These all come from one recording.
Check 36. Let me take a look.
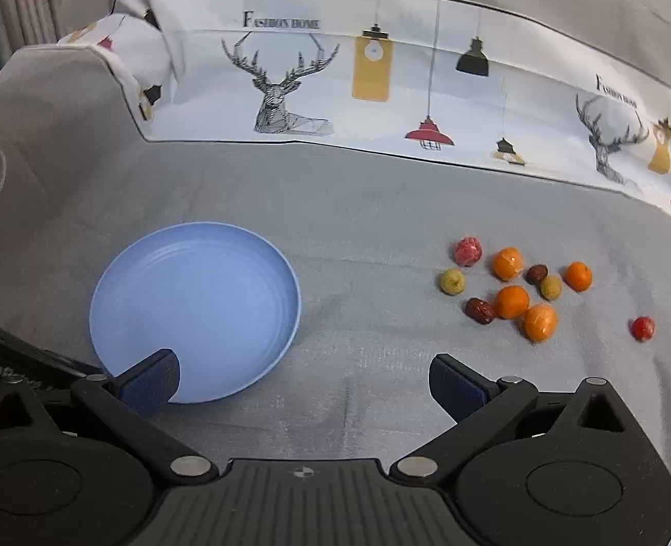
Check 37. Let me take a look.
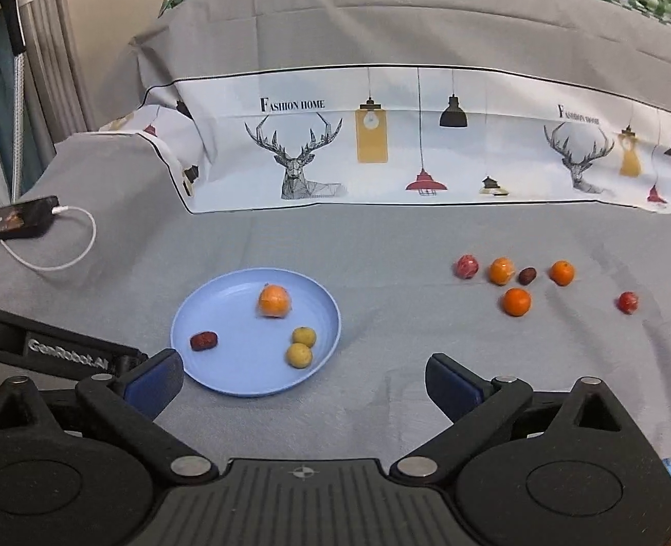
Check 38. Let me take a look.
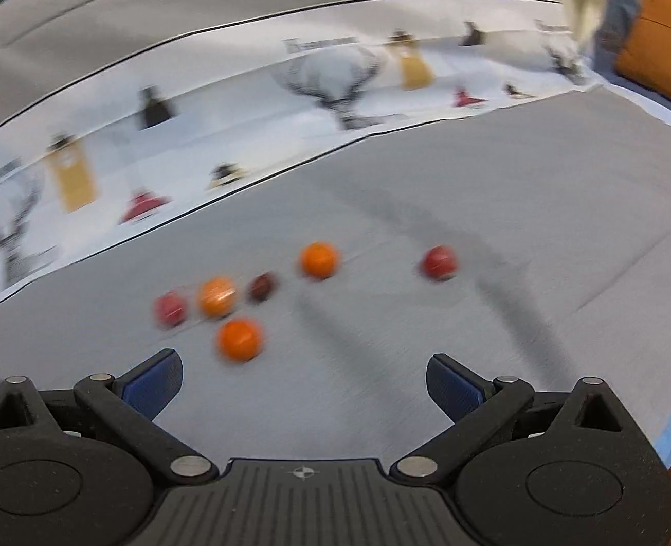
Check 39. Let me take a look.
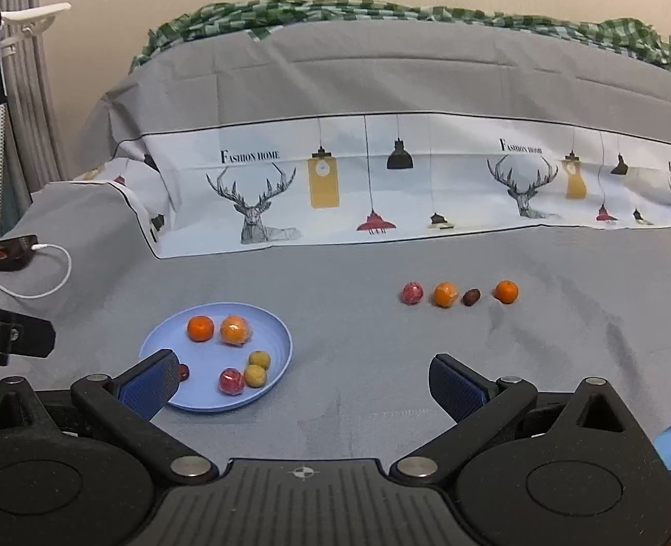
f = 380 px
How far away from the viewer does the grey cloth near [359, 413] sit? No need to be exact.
0.40 m
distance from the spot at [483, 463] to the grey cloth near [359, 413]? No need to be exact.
0.37 m
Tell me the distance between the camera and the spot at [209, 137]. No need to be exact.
0.77 m
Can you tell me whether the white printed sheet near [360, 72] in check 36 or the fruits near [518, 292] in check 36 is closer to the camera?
The fruits
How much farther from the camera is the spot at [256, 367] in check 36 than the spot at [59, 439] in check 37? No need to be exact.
0.26 m
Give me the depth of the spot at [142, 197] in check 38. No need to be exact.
0.53 m
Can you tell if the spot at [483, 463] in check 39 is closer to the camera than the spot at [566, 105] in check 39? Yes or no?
Yes
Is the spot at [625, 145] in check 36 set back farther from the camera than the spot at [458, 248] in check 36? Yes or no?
Yes
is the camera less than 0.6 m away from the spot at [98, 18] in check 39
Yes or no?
No
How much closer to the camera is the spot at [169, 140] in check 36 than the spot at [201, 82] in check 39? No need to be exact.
0.21 m
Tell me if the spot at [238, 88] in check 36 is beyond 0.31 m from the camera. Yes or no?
Yes
